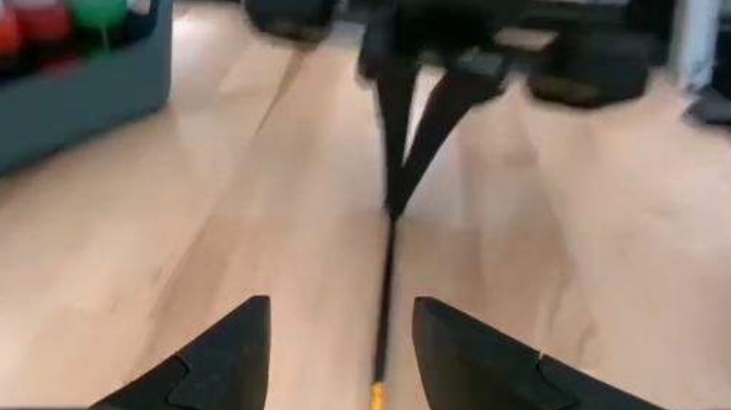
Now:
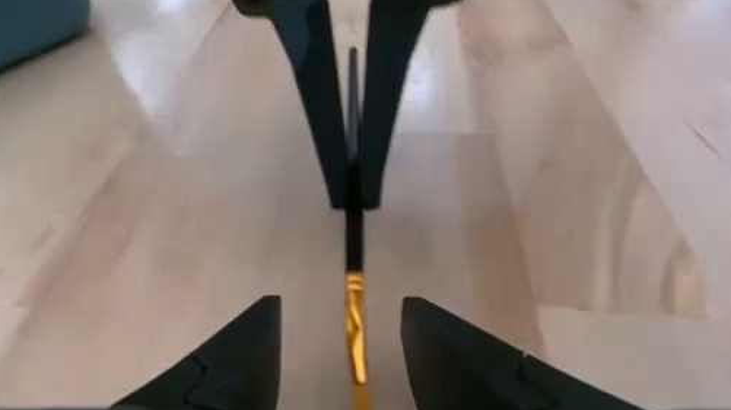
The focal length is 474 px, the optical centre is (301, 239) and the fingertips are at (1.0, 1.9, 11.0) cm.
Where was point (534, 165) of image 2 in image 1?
[500, 259]
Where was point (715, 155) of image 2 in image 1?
[626, 261]
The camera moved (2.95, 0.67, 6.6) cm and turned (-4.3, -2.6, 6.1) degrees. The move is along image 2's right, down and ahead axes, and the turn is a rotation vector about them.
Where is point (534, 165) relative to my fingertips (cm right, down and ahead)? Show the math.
Same point in image 1: (500, 259)
Lens distortion: small
Corrected for the turn = (500, 259) rotated by (4.3, 2.6, -6.1) degrees = (525, 201)
Shift in y = 201 - 165 = 36 px
Pixels from centre = 201 - 239 = -38 px
Depth = (focal length * move down - pixels from centre * move ahead) / shift = (474 * 0.67 - (-38) * 6.6) / 36 = (317.58 - (-250.8)) / 36 = 568.38 / 36 = 15.8 cm
Right of the camera = (x - centre x) * depth / focal length = (534 - 301) * 15.8 / 474 = 7.8 cm
Down from the camera = (y - centre y) * depth / focal length = (165 - 239) * 15.8 / 474 = -2.5 cm
From the fingertips = (right, down, depth) - fingertips = (7.8, -2.5, 15.8) - (1.0, 1.9, 11.0) = (6.8, -4.4, 4.8) cm
Between the fingers? no
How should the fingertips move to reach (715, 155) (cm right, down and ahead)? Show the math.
Same point in image 1: (626, 261)
Lens distortion: small
Corrected for the turn = (626, 261) rotated by (4.3, 2.6, -6.1) degrees = (658, 189)
Shift in x = 658 - 715 = -57 px
Pixels from centre = 658 - 301 = 357 px
Depth = (focal length * move right - pixels from centre * move ahead) / shift = (474 * 2.95 - 357 * 6.6) / (-57) = (1398.3 - 2356.2) / (-57) = -957.9 / (-57) = 16.8 cm
Right of the camera: about 14.9 cm
Down from the camera: about -3.0 cm
From the fingertips = (right, down, depth) - fingertips = (14.9, -3.0, 16.8) - (1.0, 1.9, 11.0) = (13.9, -4.9, 5.8) cm
Between the fingers? no
